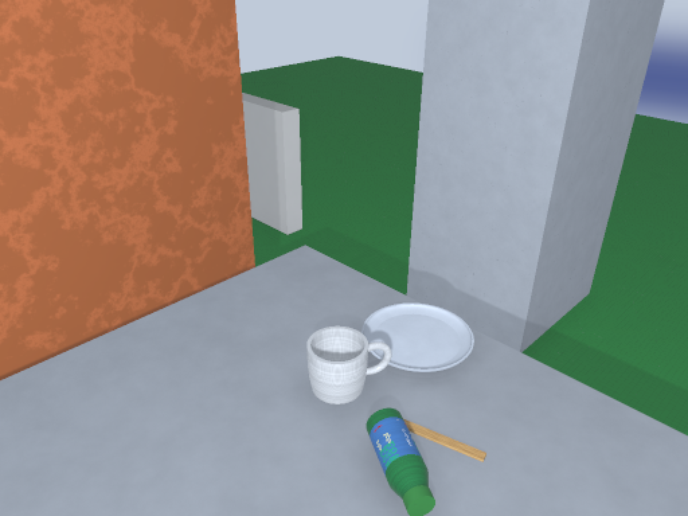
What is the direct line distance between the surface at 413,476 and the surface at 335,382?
Around 16.0 centimetres
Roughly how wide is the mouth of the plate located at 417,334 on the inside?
Around 15.6 centimetres
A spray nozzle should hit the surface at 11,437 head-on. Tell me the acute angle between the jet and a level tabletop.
Around 90 deg
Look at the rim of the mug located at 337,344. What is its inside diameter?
Around 6.7 centimetres
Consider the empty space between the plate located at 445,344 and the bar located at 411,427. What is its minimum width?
Around 7.8 centimetres
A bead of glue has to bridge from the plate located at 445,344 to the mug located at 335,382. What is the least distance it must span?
Around 1.8 centimetres
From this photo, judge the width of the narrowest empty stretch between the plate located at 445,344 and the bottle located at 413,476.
Around 10.3 centimetres
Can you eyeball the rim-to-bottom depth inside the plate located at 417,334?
Around 0.9 centimetres
